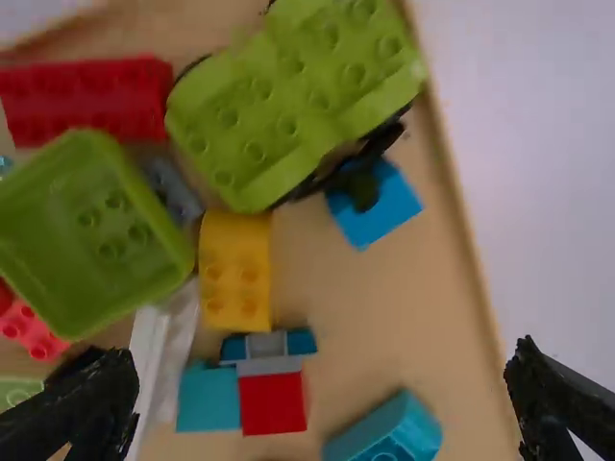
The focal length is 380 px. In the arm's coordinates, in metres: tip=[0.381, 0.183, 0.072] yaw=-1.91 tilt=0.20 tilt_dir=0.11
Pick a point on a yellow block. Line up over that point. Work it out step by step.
Yellow block: at (233, 240)
Going straight down, the gripper lands at: (334, 251)
Gap right in the picture ~ -0.044 m
Gap up in the picture ~ 0.011 m
Picture right, in the arm's axes = (cos(yaw), sin(yaw)) = (cos(-1.91), sin(-1.91)) = (-0.333, -0.943)
Picture up, in the arm's axes = (-sin(yaw), cos(yaw)) = (0.943, -0.333)
Move = gap right * picture right + gap up * picture up = -0.044 * (-0.333, -0.943) + 0.011 * (0.943, -0.333) = (0.025, 0.038) m
Target = tip + move = (0.381, 0.183) + (0.025, 0.038) = (0.406, 0.221) m
Length of the move = sqrt(0.025**2 + 0.038**2) = 0.045 m
Lined up already (within 0.02 m)? 0.045 >= 0.02, so no
